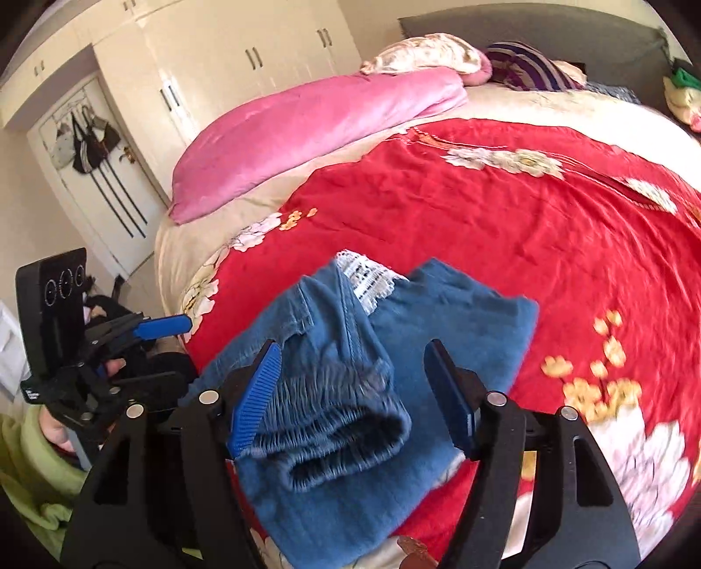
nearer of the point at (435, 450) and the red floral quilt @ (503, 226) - The point at (435, 450).
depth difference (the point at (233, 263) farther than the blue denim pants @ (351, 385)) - 8.9 inches.
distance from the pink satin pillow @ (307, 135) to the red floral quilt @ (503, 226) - 23.1 inches.
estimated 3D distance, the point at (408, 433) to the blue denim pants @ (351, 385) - 1.7 inches.
